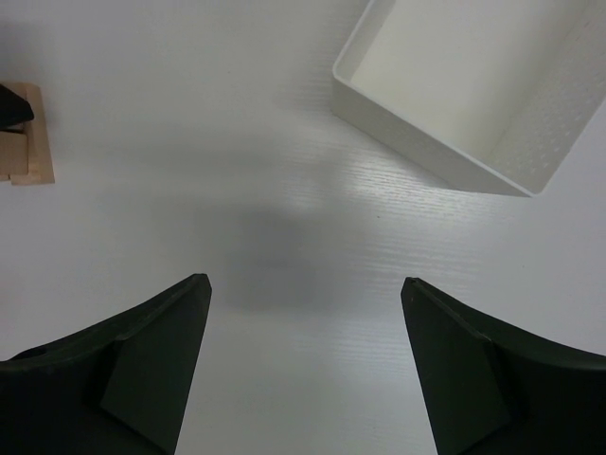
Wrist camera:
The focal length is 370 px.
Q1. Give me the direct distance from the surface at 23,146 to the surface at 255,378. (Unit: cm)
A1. Around 25.4cm.

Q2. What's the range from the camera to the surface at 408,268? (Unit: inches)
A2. Around 11.4in.

